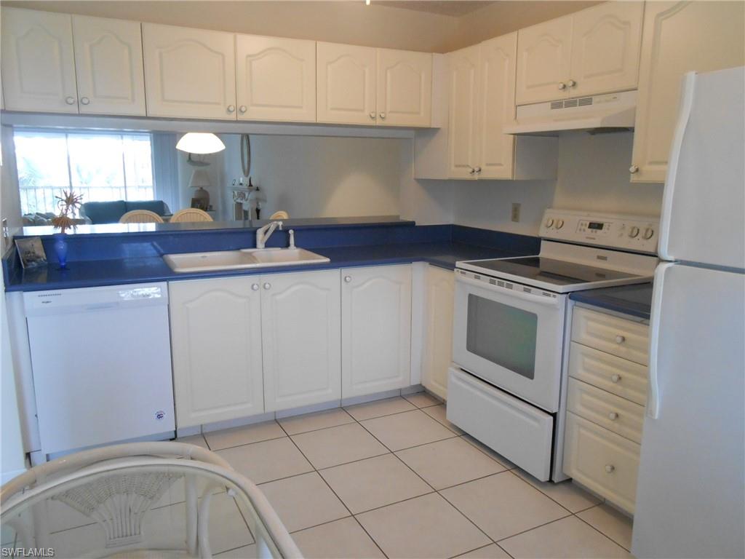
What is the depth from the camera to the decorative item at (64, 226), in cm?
287.2
